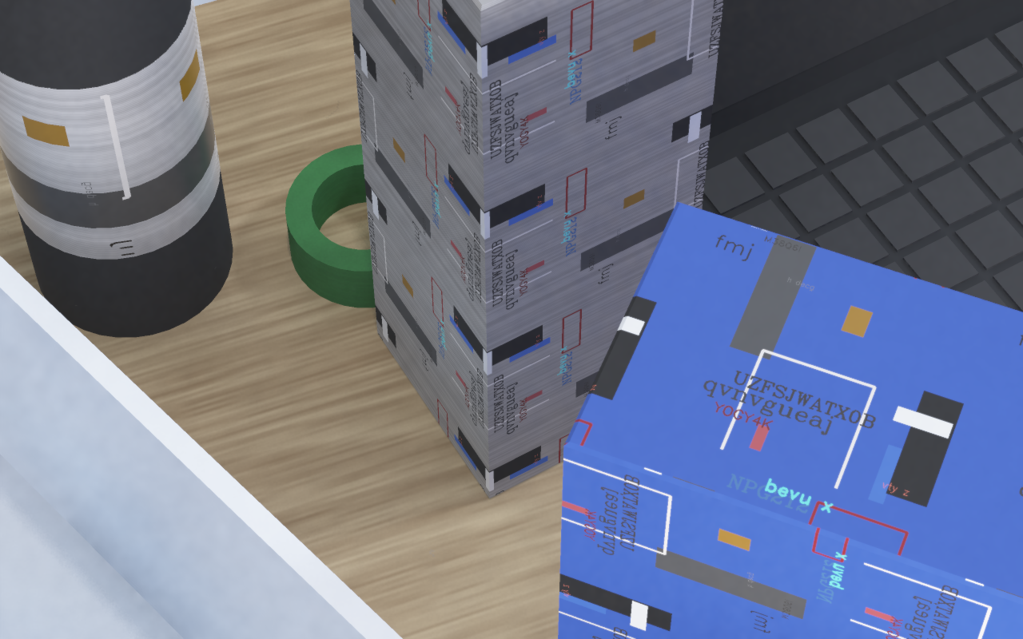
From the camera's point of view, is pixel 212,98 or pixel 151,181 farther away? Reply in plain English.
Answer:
My answer is pixel 212,98.
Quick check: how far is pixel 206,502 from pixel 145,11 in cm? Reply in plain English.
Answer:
~13.4 cm
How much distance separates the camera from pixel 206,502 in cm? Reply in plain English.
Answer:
About 56.9 cm from the camera.
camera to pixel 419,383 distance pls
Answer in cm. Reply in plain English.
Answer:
About 70.9 cm.
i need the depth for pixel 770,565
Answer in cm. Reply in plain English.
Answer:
45.7 cm, roughly.
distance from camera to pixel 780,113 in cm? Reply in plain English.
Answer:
It's about 76.1 cm away.
